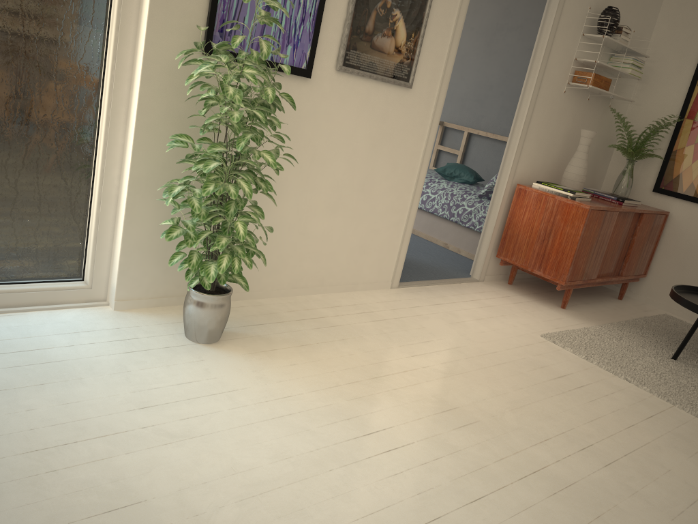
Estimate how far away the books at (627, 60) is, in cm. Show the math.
Edges: (611, 56), (644, 64)
True span ≈ 25.1 cm
Span in pixels = √((644 − 611)² + (64 − 56)²) = 34 px
Focal length ≈ 600 px
Distance from the camera = focal length × true span ÷ span in pixels = 600 × 25.1 ÷ 34 = 442.9 cm
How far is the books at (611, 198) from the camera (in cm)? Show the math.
Edges: (583, 190), (638, 205)
True span ≈ 42.1 cm
Span in pixels = √((638 − 583)² + (205 − 190)²) = 57 px
Distance from the camera = focal length × true span ÷ span in pixels = 600 × 42.1 ÷ 57 = 443.2 cm
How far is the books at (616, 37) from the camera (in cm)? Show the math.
Edges: (605, 35), (630, 40)
True span ≈ 17.7 cm
Span in pixels = √((630 − 605)² + (40 − 35)²) = 25 px
Distance from the camera = focal length × true span ÷ span in pixels = 600 × 17.7 ÷ 25 = 424.8 cm
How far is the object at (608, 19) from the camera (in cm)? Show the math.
Edges: (608, 5), (608, 36)
True span ≈ 20.1 cm
Span in pixels = 36 − 5 = 31 px
Distance from the camera = focal length × true span ÷ span in pixels = 600 × 20.1 ÷ 31 = 389.0 cm
